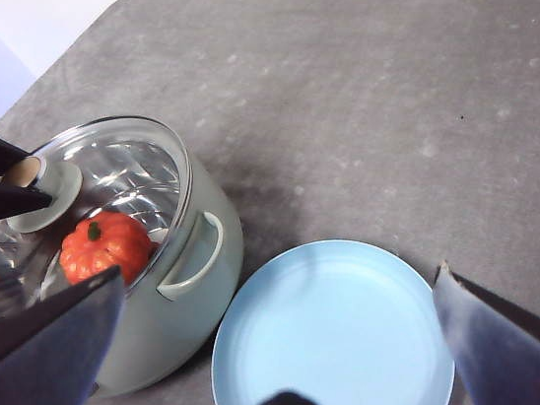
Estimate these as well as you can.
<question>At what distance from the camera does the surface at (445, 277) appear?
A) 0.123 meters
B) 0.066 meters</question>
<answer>A)</answer>
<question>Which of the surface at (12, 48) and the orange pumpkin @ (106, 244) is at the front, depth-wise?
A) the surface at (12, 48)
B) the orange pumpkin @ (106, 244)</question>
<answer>B)</answer>
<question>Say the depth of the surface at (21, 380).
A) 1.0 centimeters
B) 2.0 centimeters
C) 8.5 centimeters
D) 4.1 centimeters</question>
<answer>C)</answer>
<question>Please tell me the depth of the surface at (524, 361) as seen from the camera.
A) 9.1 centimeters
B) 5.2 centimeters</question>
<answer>A)</answer>
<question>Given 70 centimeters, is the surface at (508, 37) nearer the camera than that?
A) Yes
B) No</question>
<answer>A)</answer>
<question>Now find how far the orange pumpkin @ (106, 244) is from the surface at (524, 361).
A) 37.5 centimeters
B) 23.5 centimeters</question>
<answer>A)</answer>
